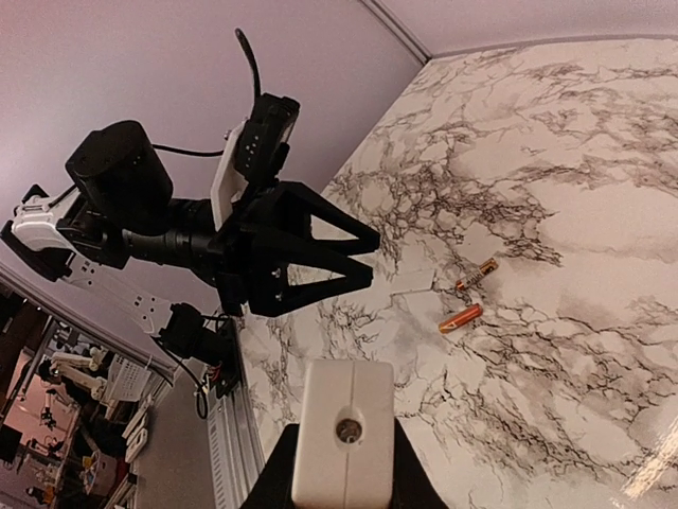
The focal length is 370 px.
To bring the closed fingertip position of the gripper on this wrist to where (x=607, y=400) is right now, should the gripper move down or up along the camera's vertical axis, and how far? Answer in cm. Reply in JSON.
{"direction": "down", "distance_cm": 4.6}

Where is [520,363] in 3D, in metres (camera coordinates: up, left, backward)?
(-0.085, -0.146, -0.247)

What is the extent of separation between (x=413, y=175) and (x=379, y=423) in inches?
18.95

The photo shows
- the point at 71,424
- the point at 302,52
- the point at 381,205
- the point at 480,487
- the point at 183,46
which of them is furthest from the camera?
the point at 71,424

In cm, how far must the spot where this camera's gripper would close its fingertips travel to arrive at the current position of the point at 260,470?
39.3

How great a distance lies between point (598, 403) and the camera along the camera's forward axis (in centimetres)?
18.2

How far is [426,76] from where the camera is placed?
679 millimetres

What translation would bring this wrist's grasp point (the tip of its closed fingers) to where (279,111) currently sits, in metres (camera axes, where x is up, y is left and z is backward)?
(0.132, 0.032, -0.105)

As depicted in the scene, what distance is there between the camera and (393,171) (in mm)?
570

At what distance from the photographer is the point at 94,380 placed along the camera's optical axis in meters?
1.187

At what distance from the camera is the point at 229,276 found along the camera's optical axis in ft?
0.771

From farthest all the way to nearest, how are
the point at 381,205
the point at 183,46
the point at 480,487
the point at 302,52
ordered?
the point at 302,52
the point at 183,46
the point at 381,205
the point at 480,487

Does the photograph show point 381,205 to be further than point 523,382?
Yes

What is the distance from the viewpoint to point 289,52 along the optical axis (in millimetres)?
706

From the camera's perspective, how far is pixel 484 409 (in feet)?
0.815

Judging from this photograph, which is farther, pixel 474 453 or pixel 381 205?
pixel 381 205

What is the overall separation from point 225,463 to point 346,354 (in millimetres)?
268

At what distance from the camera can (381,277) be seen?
44.3cm

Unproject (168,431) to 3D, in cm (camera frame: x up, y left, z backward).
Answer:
(-40.2, 36.3, -69.9)

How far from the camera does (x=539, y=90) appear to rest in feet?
1.275

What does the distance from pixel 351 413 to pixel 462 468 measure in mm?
229

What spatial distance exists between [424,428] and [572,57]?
481mm

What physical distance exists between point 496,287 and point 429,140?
306mm

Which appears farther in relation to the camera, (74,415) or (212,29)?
(74,415)

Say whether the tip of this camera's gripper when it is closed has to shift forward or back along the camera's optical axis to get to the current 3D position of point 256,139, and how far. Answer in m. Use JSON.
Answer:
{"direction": "forward", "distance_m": 0.109}

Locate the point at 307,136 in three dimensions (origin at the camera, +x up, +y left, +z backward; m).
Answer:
(0.255, 0.051, -0.779)

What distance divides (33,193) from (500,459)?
592 millimetres
